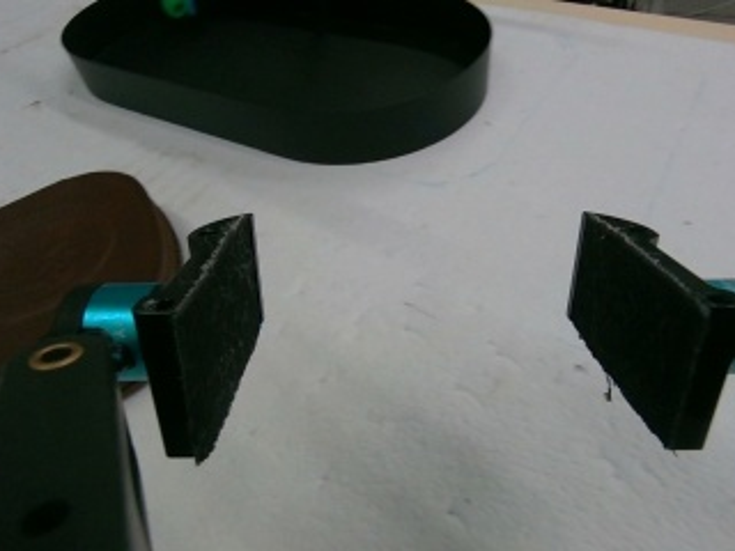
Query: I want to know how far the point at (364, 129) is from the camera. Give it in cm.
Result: Maybe 24 centimeters.
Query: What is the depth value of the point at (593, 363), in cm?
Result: 16 centimeters or so.
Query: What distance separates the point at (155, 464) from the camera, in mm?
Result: Close to 159 millimeters.
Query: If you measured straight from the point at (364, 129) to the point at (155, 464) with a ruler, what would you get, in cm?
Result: Roughly 16 centimeters in a straight line.
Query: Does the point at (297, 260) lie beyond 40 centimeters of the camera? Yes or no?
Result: No
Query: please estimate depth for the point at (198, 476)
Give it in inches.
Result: Depth: 6 inches.
